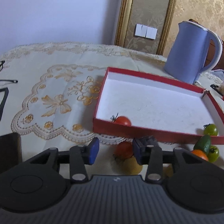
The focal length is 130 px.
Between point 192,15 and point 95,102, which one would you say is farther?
point 192,15

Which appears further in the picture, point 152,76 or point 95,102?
point 152,76

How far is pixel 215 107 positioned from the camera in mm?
276

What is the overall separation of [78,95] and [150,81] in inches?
7.42

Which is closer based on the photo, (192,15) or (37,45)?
(37,45)

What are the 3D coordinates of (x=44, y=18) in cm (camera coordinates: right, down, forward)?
(-47.4, -63.9, 62.1)

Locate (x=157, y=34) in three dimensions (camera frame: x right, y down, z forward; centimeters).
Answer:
(33.3, -57.7, 79.2)

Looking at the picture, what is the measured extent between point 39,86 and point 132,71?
23.6 centimetres

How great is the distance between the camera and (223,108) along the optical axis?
331mm

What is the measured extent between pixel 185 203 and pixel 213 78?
0.833 meters

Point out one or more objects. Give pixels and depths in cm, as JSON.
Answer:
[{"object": "tablecloth", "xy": [55, 96], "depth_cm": 25.0}, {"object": "red tomato", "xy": [124, 149], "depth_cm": 15.8}]

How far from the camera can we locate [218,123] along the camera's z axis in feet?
0.821

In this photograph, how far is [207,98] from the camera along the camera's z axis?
31.1 cm

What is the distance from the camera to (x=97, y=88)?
0.291m

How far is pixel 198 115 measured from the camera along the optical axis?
27.2cm

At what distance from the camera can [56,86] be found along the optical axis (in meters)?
0.276

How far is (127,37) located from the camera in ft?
2.558

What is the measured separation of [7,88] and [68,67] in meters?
0.191
